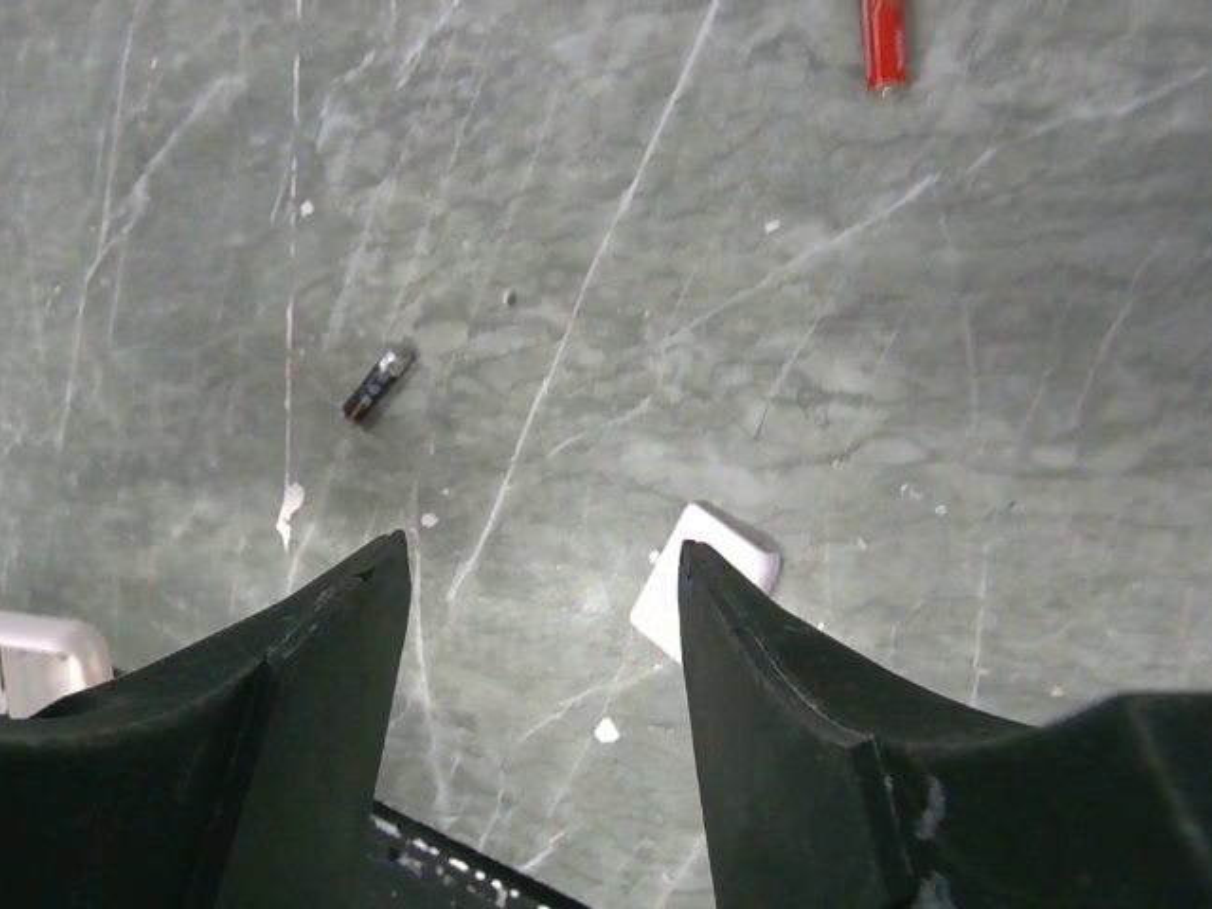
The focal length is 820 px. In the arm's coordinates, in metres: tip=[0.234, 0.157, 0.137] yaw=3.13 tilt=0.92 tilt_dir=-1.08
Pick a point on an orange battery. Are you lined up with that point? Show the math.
Orange battery: pixel (877, 52)
Spot straight below the gripper: (771, 476)
Error right in the picture ≈ 0.031 m
Error up in the picture ≈ 0.117 m
Picture right, in the arm's axes = (cos(yaw), sin(yaw)) = (cos(3.13), sin(3.13)) = (-1.000, 0.012)
Picture up, in the arm's axes = (-sin(yaw), cos(yaw)) = (-0.012, -1.000)
Move = error right × picture right + error up × picture up = 0.031 × (-1.000, 0.012) + 0.117 × (-0.012, -1.000) = (-0.032, -0.117) m
Goal = tip + move = (0.234, 0.157) + (-0.032, -0.117) = (0.202, 0.040) m
Distance to move = √((-0.032)² + (-0.117)²) = 0.121 m
Lined up (within 0.02 m)? 0.121 ≥ 0.02, so no
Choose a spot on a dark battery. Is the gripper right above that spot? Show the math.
Dark battery: pixel (398, 358)
Spot straight below the gripper: (771, 476)
Error right in the picture ≈ -0.146 m
Error up in the picture ≈ 0.037 m
Picture right, in the arm's axes = (cos(yaw), sin(yaw)) = (cos(3.13), sin(3.13)) = (-1.000, 0.012)
Picture up, in the arm's axes = (-sin(yaw), cos(yaw)) = (-0.012, -1.000)
Move = error right × picture right + error up × picture up = -0.146 × (-1.000, 0.012) + 0.037 × (-0.012, -1.000) = (0.146, -0.039) m
Goal = tip + move = (0.234, 0.157) + (0.146, -0.039) = (0.380, 0.118) m
Distance to move = √(0.146² + (-0.039)²) = 0.151 m
Lined up (within 0.02 m)? 0.151 ≥ 0.02, so no
